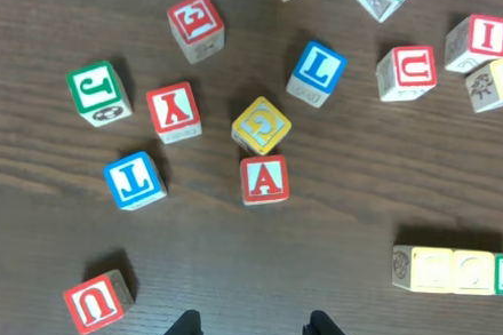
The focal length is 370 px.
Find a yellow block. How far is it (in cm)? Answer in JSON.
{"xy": [262, 126], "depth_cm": 25.2}
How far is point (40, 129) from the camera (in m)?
0.271
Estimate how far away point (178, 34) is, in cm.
25.8
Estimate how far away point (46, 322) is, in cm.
26.2
